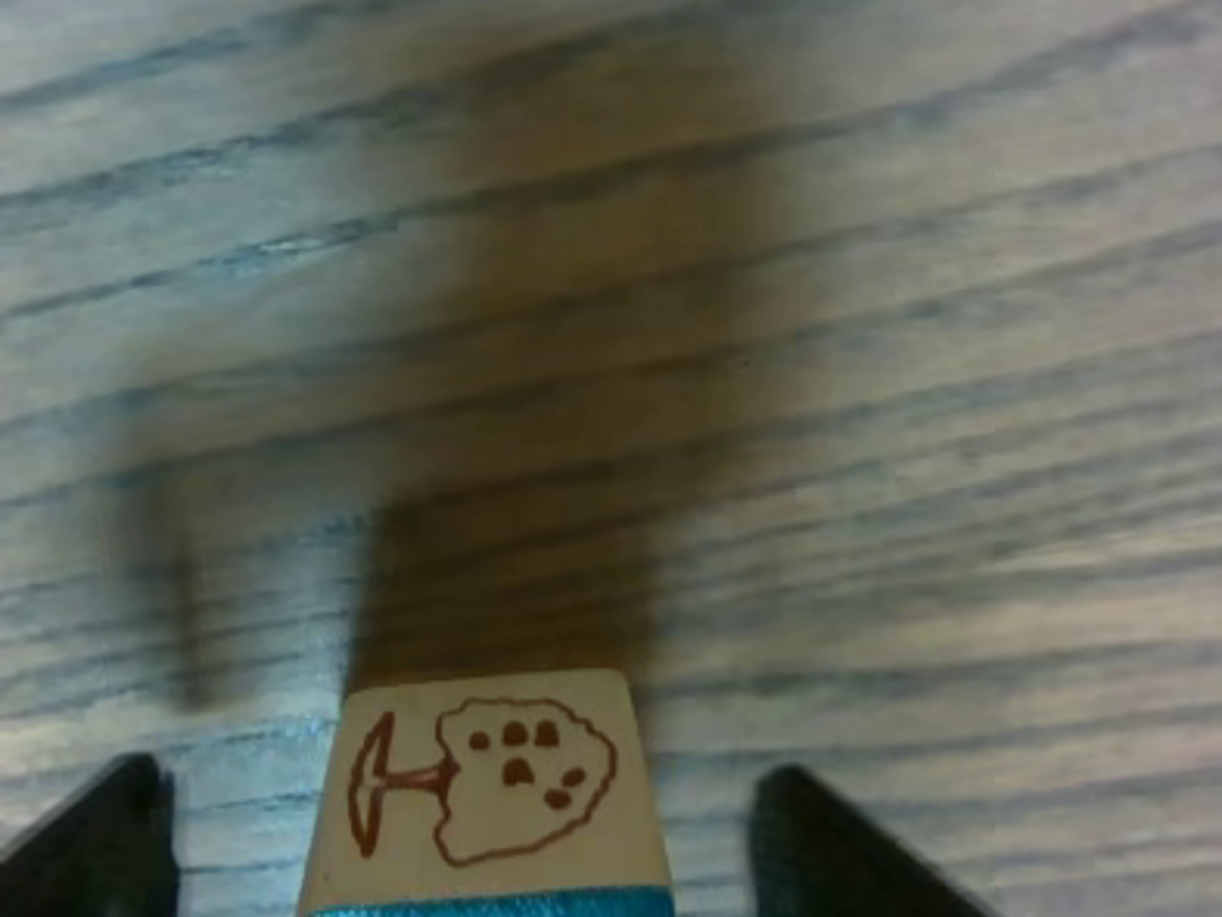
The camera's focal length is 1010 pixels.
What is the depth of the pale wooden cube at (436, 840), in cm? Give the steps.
Real size ≈ 3.0 cm
Opposite edges: (315, 840), (660, 840)
Size in pixels = 660 − 315 = 345 px
Depth = focal length × real size / size in pixels = 1010 × 3.0 / 345 = 8.8 cm
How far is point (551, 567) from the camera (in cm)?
10.1
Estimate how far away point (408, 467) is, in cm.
9.8
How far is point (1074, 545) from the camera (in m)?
0.101
